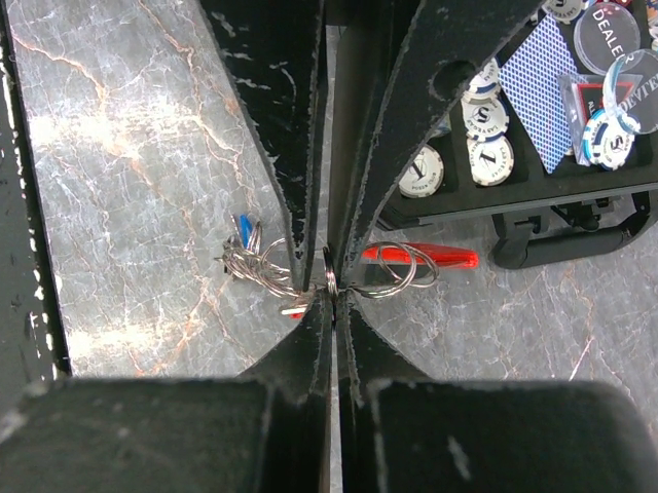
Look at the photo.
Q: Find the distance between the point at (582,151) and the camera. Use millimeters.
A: about 313 millimeters
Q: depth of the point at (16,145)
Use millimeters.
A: about 298 millimeters
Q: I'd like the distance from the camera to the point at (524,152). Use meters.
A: about 0.301 meters
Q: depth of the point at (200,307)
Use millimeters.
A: about 322 millimeters
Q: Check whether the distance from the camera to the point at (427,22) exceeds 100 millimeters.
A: no
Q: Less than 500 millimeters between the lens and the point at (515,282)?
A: yes
